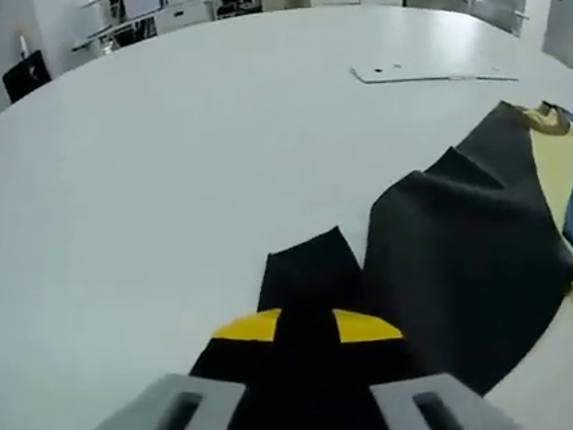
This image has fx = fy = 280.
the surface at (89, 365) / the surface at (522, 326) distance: 23.9 centimeters
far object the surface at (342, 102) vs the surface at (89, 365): The surface at (342, 102)
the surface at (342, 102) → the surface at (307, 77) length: 7.9 centimeters
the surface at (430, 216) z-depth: 15.4 centimeters
